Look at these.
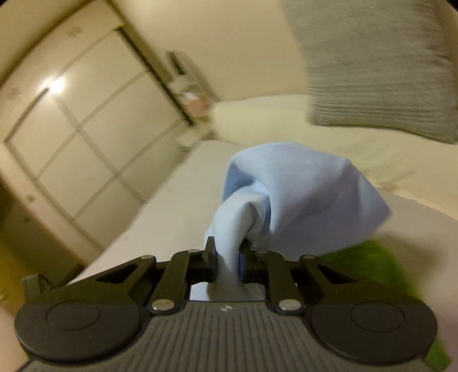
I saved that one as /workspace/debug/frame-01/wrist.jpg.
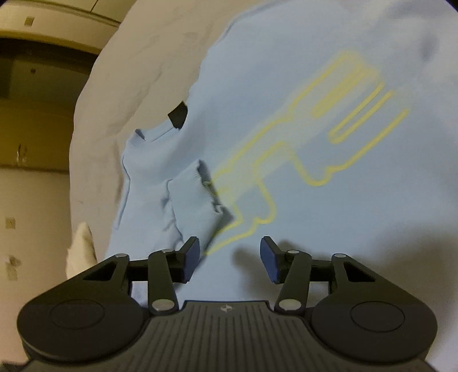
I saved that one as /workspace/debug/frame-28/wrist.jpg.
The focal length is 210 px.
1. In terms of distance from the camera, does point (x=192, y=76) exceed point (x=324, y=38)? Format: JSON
{"answer": true}
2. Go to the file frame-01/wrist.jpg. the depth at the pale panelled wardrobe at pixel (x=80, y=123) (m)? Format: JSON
{"answer_m": 1.64}
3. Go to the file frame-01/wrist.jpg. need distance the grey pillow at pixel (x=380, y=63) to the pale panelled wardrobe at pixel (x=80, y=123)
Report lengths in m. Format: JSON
{"answer_m": 2.27}
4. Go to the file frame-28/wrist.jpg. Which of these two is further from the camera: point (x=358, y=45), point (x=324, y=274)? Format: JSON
{"answer": "point (x=358, y=45)"}
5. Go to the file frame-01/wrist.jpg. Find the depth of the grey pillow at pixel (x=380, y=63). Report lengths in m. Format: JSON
{"answer_m": 0.25}
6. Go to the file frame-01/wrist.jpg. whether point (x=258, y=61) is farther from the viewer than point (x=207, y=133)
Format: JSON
{"answer": false}
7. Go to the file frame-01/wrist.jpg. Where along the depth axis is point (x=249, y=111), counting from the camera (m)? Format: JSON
{"answer_m": 0.87}
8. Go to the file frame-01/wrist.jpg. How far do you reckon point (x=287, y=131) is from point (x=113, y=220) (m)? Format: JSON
{"answer_m": 2.05}
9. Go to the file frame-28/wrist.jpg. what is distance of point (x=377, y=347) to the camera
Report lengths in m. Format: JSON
{"answer_m": 0.03}
